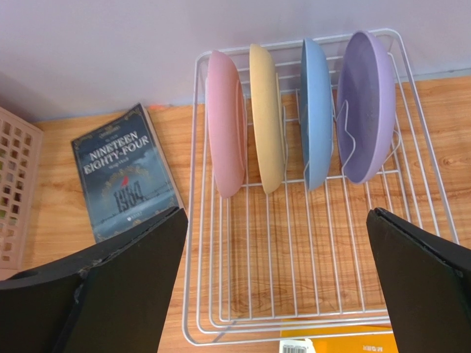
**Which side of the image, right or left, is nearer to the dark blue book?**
left

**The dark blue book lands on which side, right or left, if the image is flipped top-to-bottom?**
left

